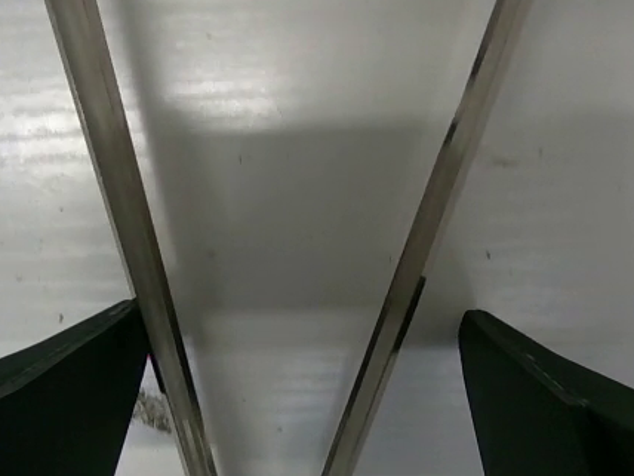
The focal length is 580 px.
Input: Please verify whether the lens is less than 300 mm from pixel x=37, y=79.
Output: Yes.
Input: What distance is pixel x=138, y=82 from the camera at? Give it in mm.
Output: About 135 mm.
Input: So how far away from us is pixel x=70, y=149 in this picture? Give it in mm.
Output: About 140 mm.
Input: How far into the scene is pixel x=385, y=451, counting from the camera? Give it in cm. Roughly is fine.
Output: About 16 cm.
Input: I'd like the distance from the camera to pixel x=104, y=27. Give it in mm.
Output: About 132 mm.
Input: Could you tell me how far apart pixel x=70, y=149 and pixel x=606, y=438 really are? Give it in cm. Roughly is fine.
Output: About 13 cm.
